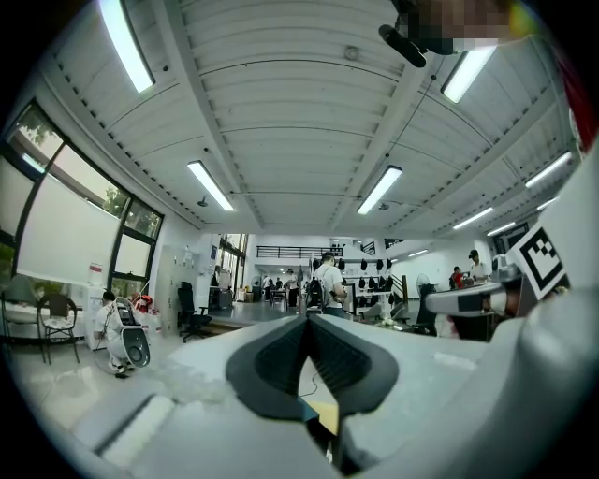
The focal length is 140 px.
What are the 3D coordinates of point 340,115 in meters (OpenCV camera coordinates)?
(0.386, -1.297, 1.134)

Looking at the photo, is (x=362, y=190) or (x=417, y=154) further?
(x=362, y=190)

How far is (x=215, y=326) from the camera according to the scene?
2637 mm

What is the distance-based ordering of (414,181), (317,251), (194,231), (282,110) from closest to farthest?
(282,110)
(414,181)
(194,231)
(317,251)

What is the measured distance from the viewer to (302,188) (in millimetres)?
2333

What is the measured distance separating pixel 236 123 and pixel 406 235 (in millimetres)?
4566

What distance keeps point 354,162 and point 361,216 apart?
1682mm

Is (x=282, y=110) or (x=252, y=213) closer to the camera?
(x=282, y=110)

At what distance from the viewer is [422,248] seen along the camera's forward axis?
3.893 meters

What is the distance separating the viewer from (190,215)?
2.919m

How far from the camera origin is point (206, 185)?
161.3 cm

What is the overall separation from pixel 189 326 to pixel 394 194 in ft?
15.599

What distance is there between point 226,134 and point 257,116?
1.462 feet

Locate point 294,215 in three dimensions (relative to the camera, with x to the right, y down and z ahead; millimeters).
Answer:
(-189, -615, 3265)

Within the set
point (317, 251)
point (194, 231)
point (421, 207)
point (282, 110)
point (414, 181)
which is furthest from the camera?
point (317, 251)

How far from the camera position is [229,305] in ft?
13.623

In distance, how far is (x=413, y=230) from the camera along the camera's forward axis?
3.590 metres

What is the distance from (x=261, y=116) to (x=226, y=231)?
300.8 cm

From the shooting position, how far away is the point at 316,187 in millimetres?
2302

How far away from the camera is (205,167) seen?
54.46 inches

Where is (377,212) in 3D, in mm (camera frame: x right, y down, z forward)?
(1721, -666, 2979)

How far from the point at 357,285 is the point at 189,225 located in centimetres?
431.7

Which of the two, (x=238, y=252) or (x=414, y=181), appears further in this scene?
(x=238, y=252)
